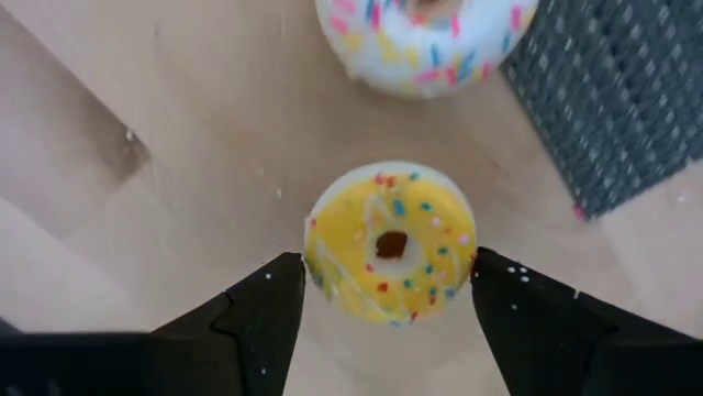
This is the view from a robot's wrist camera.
width of the yellow sprinkled donut @ (391, 242) less than 3cm?
no
From the white sprinkled donut @ (423, 40), in which camera directions and by how much does the yellow sprinkled donut @ (391, 242) lie? Left/right, up/down, forward/back please.
left by 0.4cm, down by 4.5cm and forward by 2.2cm
